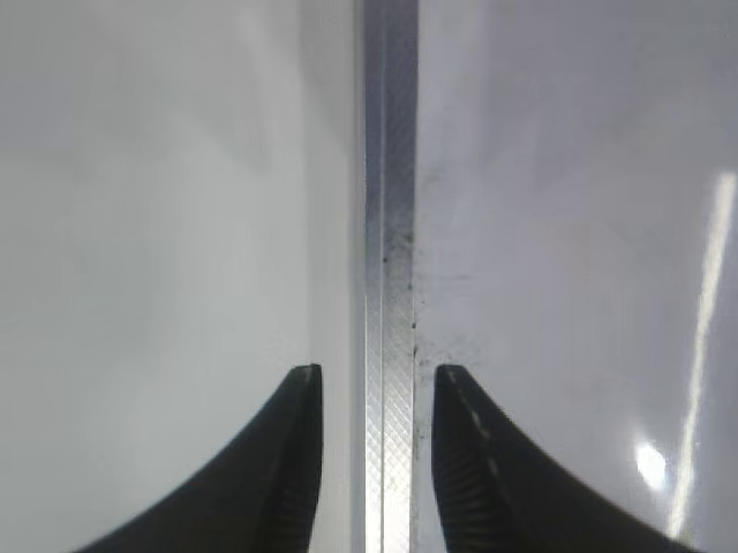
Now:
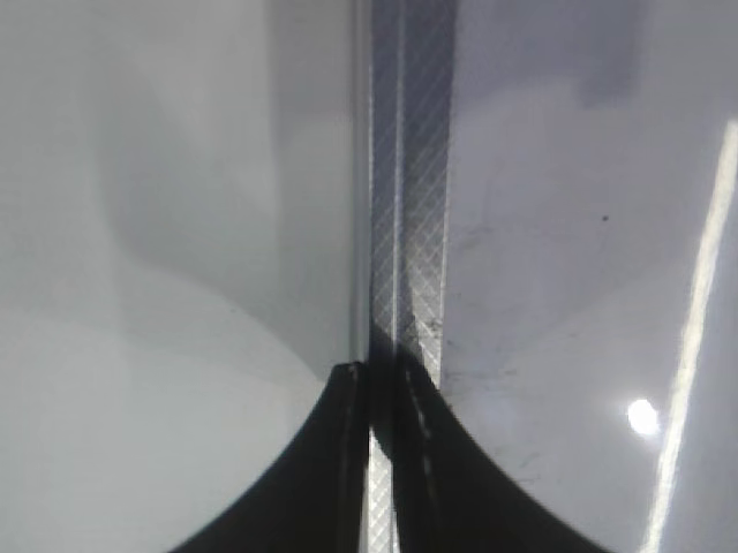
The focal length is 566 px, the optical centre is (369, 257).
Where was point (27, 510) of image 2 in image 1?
[124, 370]
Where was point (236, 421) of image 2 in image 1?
[273, 310]
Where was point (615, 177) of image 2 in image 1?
[531, 142]
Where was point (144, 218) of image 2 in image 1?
[220, 159]
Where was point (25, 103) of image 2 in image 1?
[153, 82]
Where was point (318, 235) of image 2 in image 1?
[332, 176]
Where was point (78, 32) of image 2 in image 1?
[188, 40]
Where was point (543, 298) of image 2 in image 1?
[485, 224]
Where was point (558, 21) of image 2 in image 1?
[486, 37]
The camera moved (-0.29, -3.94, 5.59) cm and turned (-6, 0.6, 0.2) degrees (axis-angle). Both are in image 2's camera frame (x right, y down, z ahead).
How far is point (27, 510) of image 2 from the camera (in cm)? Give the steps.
In image 1: (124, 370)
Lens distortion: small
With the camera's turn undone = (124, 370) rotated by (6, -0.6, -0.2) degrees = (121, 311)
Parallax in y = 311 - 510 = -199 px
Pixels from centre = 311 - 257 = 54 px
Depth = (focal length · move down - pixels from centre · move ahead) / parallax = (566 · (-3.94) - 54 · 5.59) / (-199) = (-2230.04 - 301.86) / (-199) = -2531.9 / (-199) = 12.7 cm
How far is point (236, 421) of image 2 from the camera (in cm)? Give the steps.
In image 1: (273, 310)
Lens distortion: small
With the camera's turn undone = (273, 310) rotated by (6, -0.6, -0.2) degrees = (267, 251)
Parallax in y = 251 - 421 = -170 px
Pixels from centre = 251 - 257 = -6 px
Depth = (focal length · move down - pixels from centre · move ahead) / parallax = (566 · (-3.94) - (-6) · 5.59) / (-170) = (-2230.04 - (-33.54)) / (-170) = -2196.5 / (-170) = 12.9 cm
